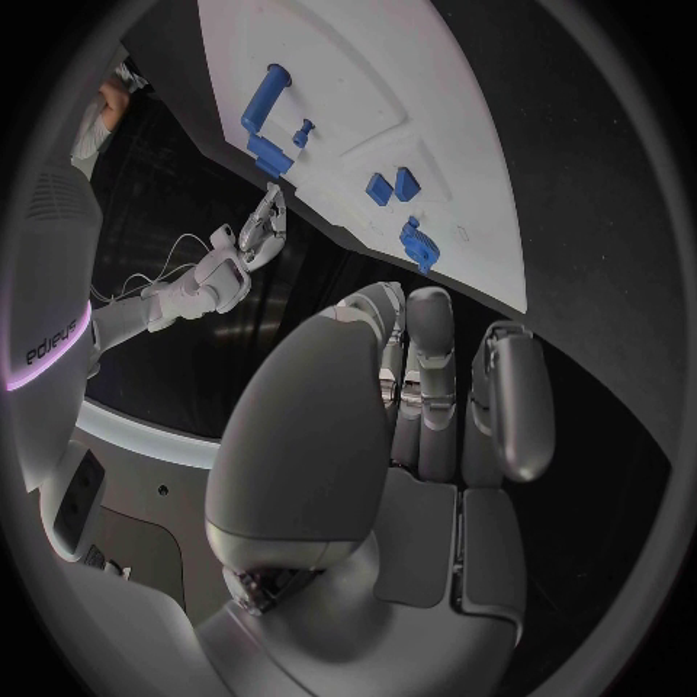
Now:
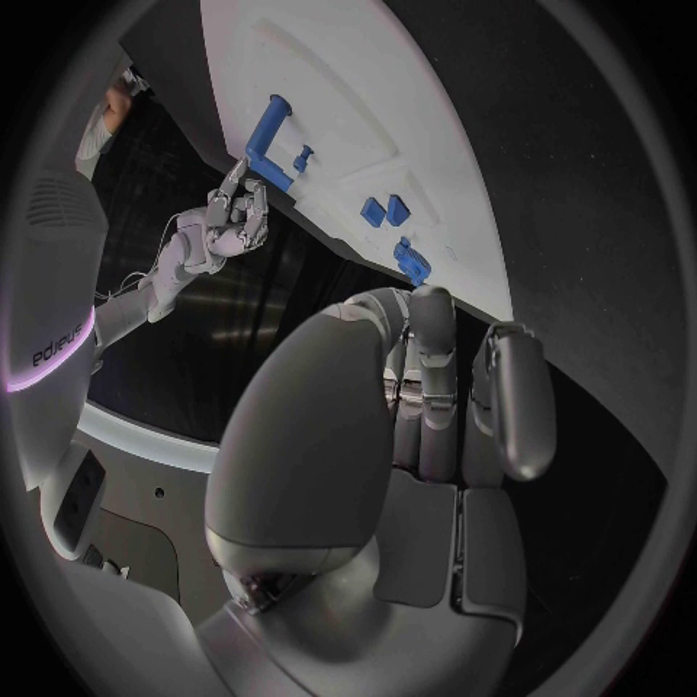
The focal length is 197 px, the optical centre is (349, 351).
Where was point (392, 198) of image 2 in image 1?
[401, 171]
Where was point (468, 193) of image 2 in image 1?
[484, 162]
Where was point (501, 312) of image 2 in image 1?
[514, 298]
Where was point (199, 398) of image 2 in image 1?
[202, 395]
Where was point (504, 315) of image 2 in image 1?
[517, 302]
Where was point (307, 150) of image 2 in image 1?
[307, 124]
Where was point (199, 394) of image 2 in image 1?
[202, 391]
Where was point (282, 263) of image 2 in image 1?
[283, 257]
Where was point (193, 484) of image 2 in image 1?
[197, 480]
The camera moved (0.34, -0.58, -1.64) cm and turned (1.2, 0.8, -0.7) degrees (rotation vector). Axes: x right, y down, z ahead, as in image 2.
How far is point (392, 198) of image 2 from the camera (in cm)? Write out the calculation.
Match in image 1: (401, 171)
Lens distortion: too large to triangulate
Depth by eye ≈ 14.9 cm
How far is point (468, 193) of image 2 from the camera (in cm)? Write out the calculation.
Match in image 1: (484, 162)
Lens distortion: too large to triangulate
Depth by eye ≈ 10.5 cm
